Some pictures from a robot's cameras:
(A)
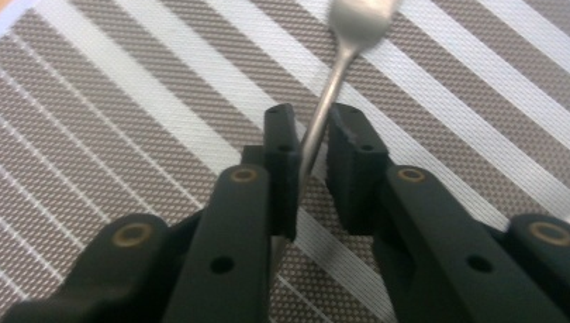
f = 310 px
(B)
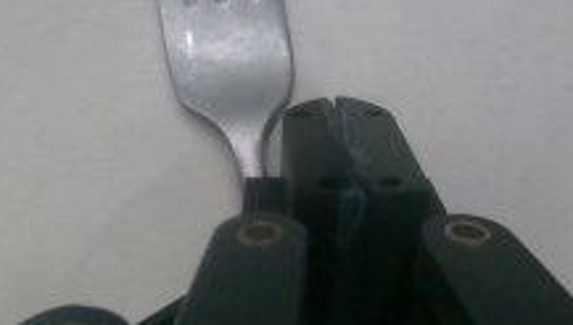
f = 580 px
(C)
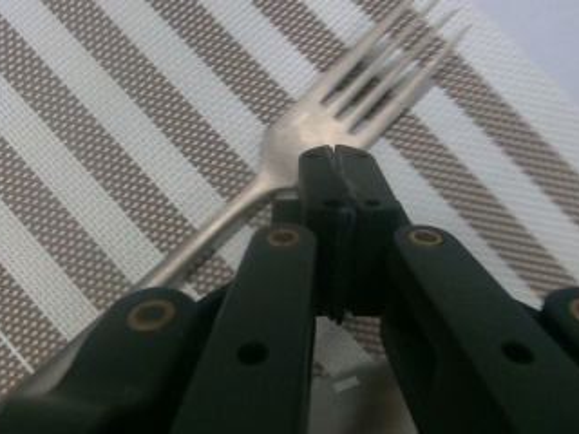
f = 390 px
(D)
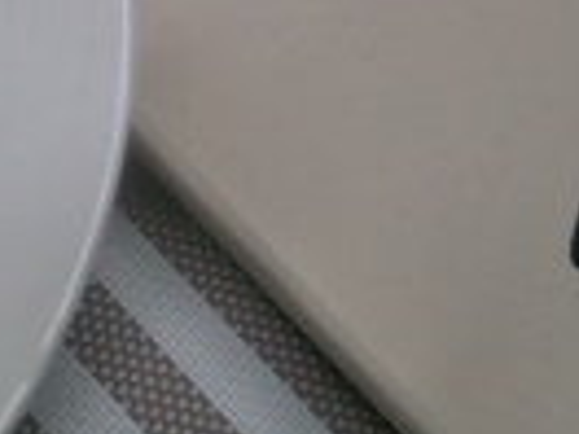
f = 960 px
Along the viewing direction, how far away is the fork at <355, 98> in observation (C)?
Estimated at 4.4 inches.

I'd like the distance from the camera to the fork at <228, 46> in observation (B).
Roughly 4.4 inches from the viewpoint.

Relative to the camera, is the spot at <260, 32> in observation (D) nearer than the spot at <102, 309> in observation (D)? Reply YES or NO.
NO

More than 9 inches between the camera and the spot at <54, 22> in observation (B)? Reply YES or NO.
NO

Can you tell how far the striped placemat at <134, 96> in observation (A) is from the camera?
Approximately 4.4 inches.

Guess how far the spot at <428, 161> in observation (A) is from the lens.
Maybe 4.3 inches.

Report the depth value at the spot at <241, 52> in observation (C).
Depth: 4.5 inches.

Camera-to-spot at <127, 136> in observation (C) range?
Looks like 4.4 inches.

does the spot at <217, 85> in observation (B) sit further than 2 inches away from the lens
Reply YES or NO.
YES

